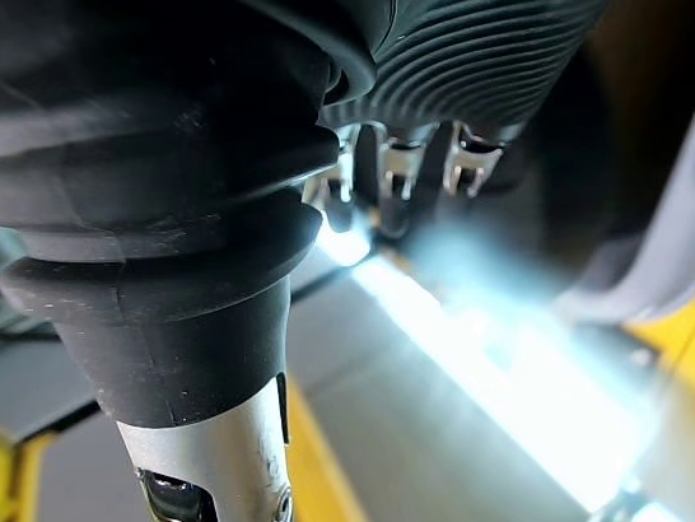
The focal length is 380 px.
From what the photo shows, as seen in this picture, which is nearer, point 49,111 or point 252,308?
point 49,111

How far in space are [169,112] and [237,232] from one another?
0.02 metres

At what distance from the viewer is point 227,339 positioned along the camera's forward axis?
70 millimetres

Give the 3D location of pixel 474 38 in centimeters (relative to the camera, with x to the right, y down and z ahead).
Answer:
(2.2, -3.9, 6.9)

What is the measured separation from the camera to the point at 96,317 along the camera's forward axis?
59 millimetres

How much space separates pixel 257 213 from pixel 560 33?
63 millimetres

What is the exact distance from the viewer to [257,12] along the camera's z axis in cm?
4.8

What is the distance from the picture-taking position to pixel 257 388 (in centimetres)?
8.3

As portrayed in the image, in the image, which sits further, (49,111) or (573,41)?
(573,41)

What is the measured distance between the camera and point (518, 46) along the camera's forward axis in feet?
0.24

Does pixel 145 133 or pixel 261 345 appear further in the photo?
pixel 261 345

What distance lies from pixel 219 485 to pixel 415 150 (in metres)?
0.13

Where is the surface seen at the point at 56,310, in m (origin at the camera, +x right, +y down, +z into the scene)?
(-0.045, 0.008, 0.059)

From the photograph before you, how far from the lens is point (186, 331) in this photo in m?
0.07

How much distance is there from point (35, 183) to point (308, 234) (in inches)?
1.60

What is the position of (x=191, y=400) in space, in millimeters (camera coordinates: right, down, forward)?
(-30, 27, 73)

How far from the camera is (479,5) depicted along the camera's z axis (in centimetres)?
6.2

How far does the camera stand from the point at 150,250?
0.184 feet

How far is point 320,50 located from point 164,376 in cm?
6.1

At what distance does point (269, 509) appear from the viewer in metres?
0.10
